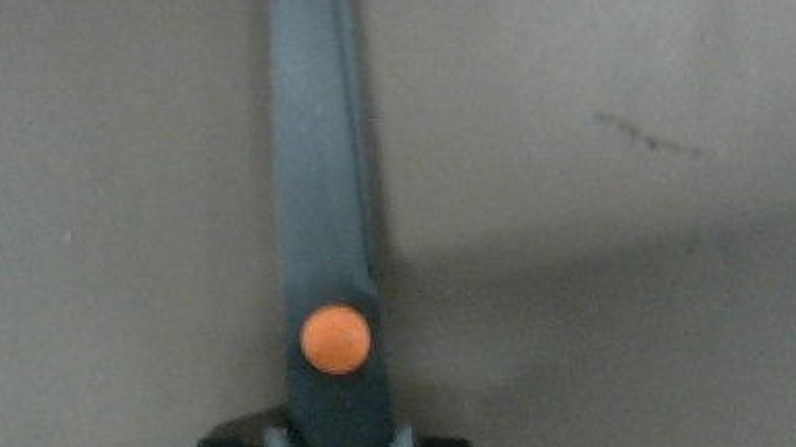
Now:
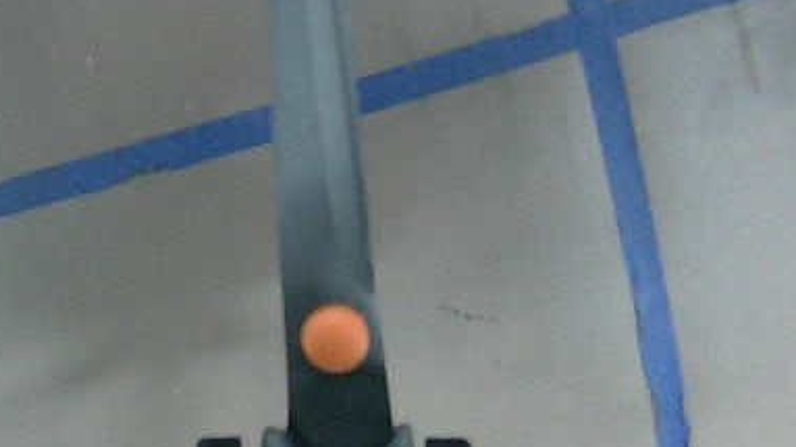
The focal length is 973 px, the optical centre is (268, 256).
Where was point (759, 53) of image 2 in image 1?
out of view
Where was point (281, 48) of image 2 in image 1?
moved
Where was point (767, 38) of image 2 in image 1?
out of view
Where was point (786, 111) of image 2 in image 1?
out of view
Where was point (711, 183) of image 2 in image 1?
out of view
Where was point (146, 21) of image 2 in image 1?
out of view
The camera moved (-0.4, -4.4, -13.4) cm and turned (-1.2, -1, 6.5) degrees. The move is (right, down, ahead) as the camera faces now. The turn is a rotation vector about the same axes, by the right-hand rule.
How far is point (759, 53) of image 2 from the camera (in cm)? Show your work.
Match in image 1: out of view, so can't triangulate
Estimated depth ~ 26.0 cm
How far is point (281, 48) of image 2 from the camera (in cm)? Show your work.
Match in image 1: it moved, so can't triangulate
Estimated depth ~ 14.4 cm
